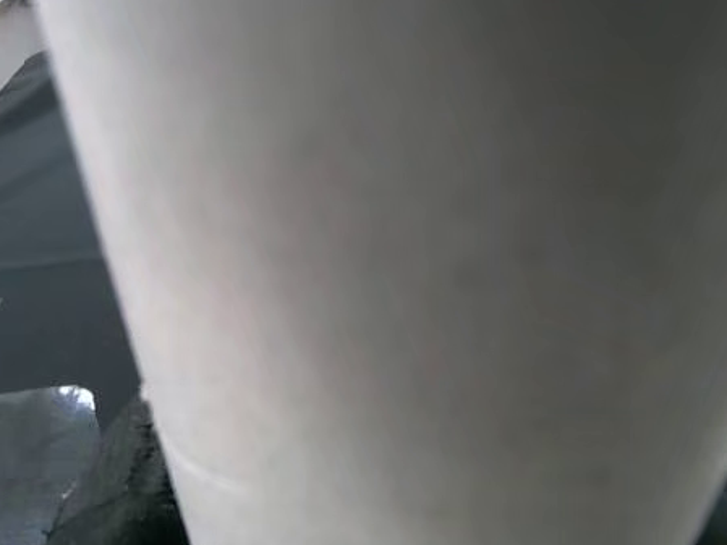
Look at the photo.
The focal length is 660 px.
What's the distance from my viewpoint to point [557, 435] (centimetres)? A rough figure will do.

The camera is 5 cm from point [557, 435].

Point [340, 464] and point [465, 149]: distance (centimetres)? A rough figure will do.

The distance is about 3 cm.

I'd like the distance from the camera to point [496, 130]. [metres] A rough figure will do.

Point [496, 130] sits about 0.04 m away.

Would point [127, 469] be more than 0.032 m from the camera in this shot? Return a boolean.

True

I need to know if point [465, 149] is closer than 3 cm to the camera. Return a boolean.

False

